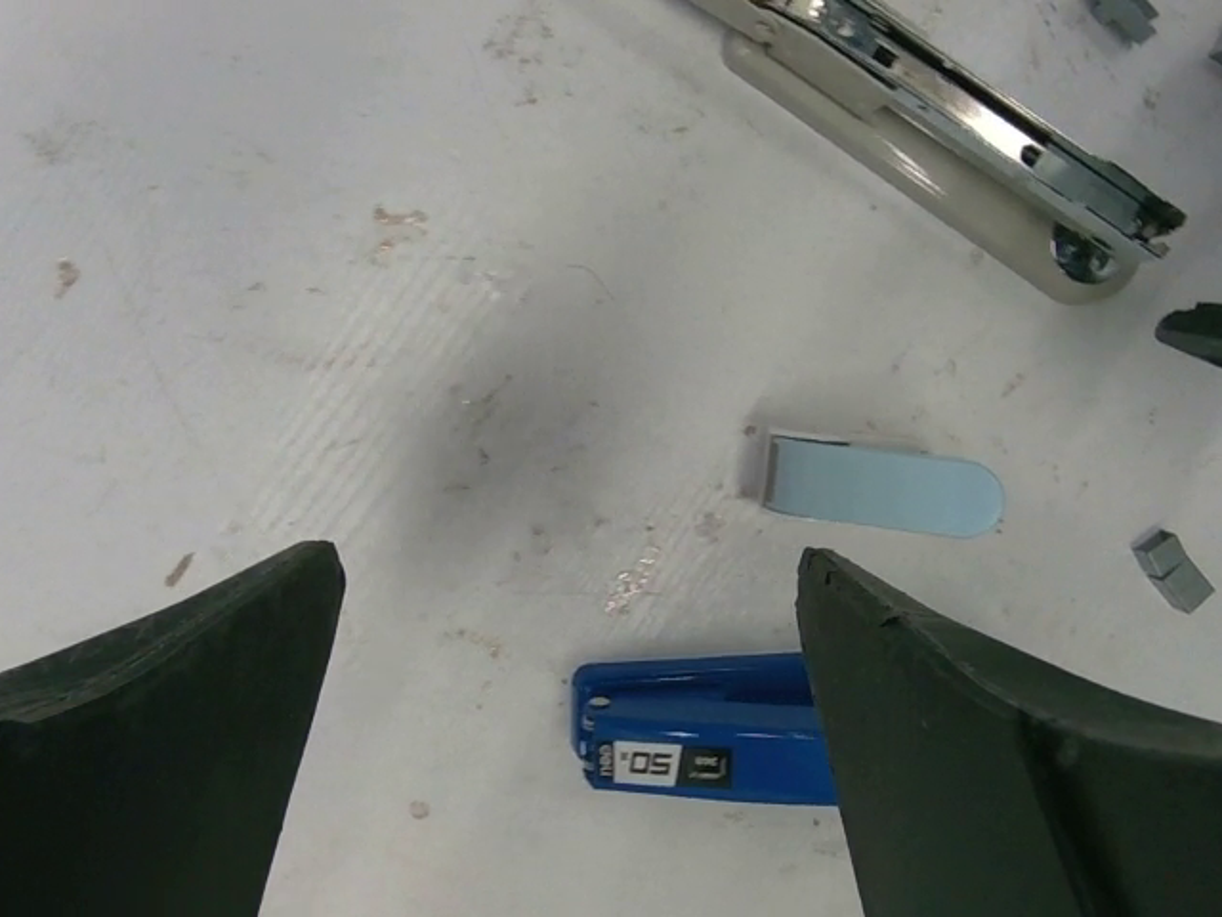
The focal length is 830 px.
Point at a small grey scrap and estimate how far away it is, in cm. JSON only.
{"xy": [1169, 568], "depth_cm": 28.8}
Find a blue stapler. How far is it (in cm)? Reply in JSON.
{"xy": [692, 726], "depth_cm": 24.1}
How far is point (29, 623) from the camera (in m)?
0.253
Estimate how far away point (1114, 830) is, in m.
0.058
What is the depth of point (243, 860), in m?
0.109
